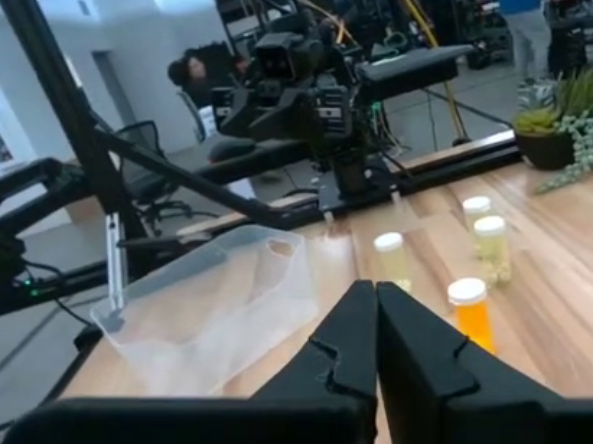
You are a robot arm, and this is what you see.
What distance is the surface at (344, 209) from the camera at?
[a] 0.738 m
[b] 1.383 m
[a] 0.738 m
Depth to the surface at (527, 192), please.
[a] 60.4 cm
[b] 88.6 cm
[a] 60.4 cm
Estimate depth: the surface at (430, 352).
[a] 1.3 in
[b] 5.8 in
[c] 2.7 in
[c] 2.7 in
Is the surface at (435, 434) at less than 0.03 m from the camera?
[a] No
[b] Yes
[a] No
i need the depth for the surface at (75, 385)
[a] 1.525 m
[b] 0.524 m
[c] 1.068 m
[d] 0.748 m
[b] 0.524 m
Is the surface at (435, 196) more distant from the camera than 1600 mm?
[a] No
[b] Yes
[a] No
